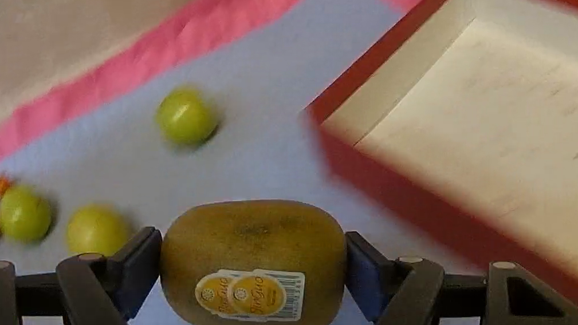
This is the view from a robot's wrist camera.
If the green apple at [188, 121] slid sideways at a constant speed, which way, right or left, would get it out of the photo sooner?
=> Left
If you extend the line from the smooth glossy green fruit at [99, 229] through the green apple at [188, 121] beyond the green apple at [188, 121], does it keep heading left or right horizontally?
=> Right
